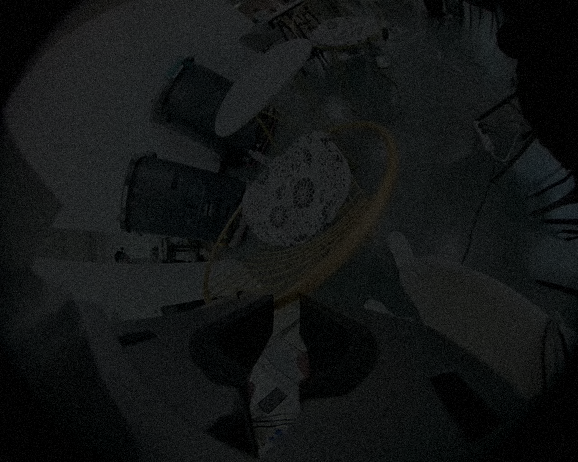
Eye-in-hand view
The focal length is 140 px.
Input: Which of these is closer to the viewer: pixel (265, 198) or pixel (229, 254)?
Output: Between pixel (229, 254) and pixel (265, 198), the nearer to the camera turns out to be pixel (265, 198).
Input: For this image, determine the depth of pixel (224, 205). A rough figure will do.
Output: The distance from the camera to pixel (224, 205) is 109 centimeters.
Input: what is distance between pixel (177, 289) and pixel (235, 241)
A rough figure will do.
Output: The segment joining pixel (177, 289) and pixel (235, 241) has a length of 65 centimeters.
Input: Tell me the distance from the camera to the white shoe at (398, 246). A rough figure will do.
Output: Looking through the camera, the white shoe at (398, 246) is about 57 centimeters away.
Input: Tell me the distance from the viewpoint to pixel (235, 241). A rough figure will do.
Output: In this image, the depth of pixel (235, 241) is roughly 127 centimeters.
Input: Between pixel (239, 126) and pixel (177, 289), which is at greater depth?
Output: Comparing pixel (239, 126) with pixel (177, 289), the object at greater depth is pixel (177, 289).
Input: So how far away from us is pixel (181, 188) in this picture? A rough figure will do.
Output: The distance between the lens and pixel (181, 188) is 80 centimeters.
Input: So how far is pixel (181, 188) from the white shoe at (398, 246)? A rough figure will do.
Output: The estimated distance from the white shoe at (398, 246) to pixel (181, 188) is 137 centimeters.
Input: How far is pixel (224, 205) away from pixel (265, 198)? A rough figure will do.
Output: The distance of pixel (224, 205) from pixel (265, 198) is about 75 centimeters.
